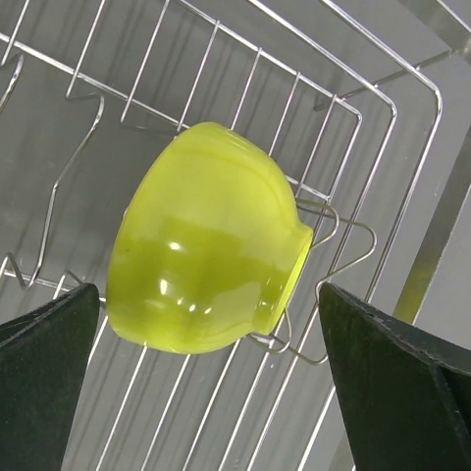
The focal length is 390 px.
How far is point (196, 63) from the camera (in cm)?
24.0
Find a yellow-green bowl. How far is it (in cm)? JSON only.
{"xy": [203, 240], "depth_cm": 14.6}
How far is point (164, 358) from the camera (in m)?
0.265
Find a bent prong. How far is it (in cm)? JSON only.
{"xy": [374, 235], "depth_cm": 31.7}
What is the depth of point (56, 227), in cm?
22.4
